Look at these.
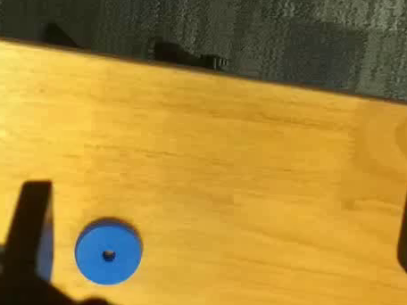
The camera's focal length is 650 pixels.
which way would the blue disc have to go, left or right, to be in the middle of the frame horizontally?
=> Right.
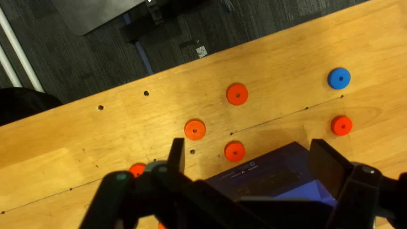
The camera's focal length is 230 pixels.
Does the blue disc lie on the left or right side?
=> Right.
